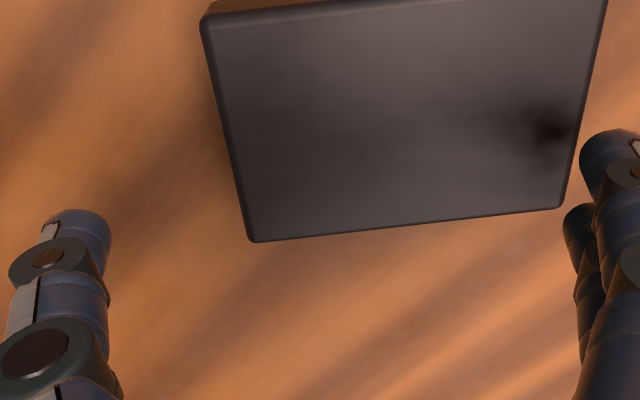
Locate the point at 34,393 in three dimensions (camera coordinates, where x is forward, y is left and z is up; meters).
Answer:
(0.071, 0.042, -0.029)

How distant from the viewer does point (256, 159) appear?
12.2cm

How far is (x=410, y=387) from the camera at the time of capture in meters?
0.211

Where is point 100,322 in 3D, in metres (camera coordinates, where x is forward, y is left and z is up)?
(0.091, 0.042, -0.023)

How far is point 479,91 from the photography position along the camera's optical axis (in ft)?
0.379

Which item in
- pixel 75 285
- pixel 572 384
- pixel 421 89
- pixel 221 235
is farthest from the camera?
pixel 572 384

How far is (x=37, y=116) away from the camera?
0.133m

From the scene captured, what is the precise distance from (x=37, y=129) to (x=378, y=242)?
0.110 meters

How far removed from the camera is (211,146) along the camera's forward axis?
141 mm

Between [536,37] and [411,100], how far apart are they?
0.031 m

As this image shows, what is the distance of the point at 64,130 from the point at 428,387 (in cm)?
17.6

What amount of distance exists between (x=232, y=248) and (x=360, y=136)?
0.219 feet

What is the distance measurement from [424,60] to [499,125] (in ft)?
0.089

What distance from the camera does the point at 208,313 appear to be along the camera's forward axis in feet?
0.587

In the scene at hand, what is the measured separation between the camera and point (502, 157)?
12.6 cm

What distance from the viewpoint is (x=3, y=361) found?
0.247ft

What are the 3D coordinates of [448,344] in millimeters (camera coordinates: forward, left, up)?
(197, -53, -59)

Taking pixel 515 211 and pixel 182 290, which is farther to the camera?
pixel 182 290

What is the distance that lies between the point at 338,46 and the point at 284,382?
0.149m

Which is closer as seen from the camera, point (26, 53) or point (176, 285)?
point (26, 53)

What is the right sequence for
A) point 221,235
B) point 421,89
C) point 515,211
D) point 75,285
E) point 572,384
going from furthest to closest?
point 572,384, point 221,235, point 515,211, point 421,89, point 75,285

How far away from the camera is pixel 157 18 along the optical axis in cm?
12.1

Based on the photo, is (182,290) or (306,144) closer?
(306,144)
